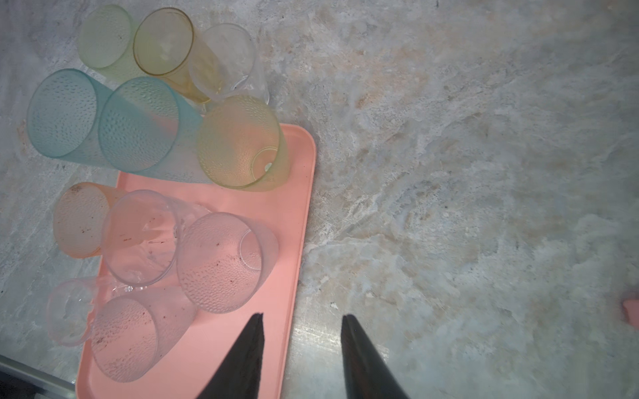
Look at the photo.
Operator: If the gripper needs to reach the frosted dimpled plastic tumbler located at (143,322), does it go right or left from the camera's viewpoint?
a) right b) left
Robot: b) left
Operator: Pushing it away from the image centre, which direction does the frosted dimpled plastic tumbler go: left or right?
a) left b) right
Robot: a) left
